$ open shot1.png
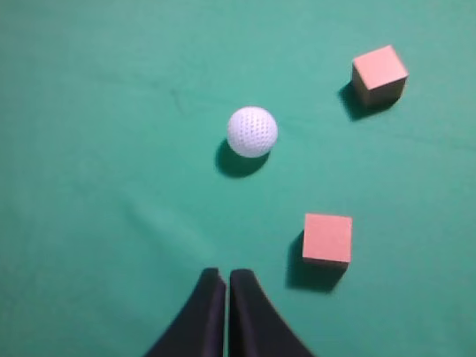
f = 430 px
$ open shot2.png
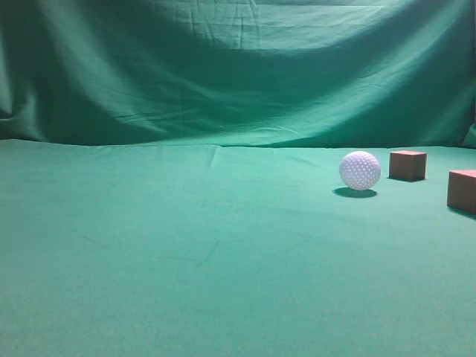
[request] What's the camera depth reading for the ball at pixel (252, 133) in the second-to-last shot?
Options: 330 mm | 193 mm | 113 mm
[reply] 330 mm
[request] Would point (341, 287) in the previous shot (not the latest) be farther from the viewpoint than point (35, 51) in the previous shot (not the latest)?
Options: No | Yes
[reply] No
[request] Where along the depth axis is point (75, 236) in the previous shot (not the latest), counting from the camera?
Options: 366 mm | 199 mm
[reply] 366 mm
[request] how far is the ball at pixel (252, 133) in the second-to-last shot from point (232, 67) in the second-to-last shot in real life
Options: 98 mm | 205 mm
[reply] 98 mm
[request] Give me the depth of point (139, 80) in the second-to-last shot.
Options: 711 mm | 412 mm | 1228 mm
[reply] 412 mm
